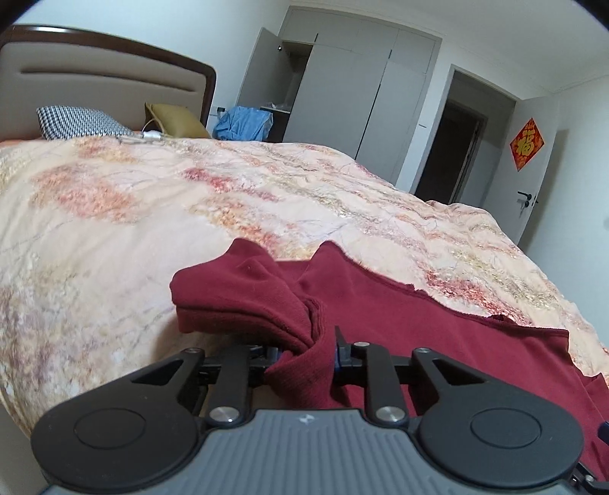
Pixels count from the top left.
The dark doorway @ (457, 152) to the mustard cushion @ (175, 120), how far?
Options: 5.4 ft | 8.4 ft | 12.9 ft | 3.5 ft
12.9 ft
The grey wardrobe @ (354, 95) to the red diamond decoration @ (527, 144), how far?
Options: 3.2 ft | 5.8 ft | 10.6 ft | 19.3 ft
5.8 ft
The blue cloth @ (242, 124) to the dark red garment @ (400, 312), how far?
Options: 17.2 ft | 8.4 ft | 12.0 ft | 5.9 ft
8.4 ft
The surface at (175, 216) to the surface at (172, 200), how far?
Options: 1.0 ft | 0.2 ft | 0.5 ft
0.2 ft
